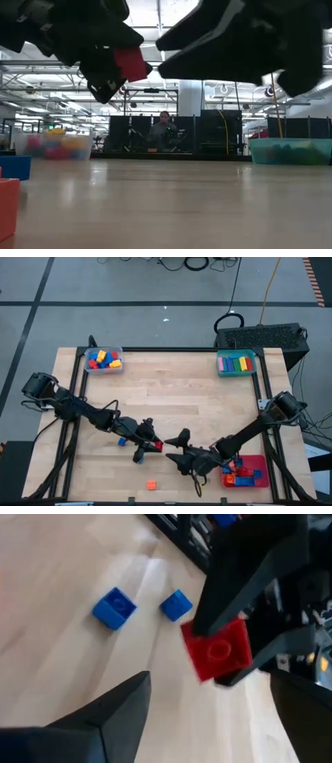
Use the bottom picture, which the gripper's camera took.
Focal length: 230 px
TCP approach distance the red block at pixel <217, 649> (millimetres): 15
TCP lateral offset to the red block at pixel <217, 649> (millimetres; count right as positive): +6
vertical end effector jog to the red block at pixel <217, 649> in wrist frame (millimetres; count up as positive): +8
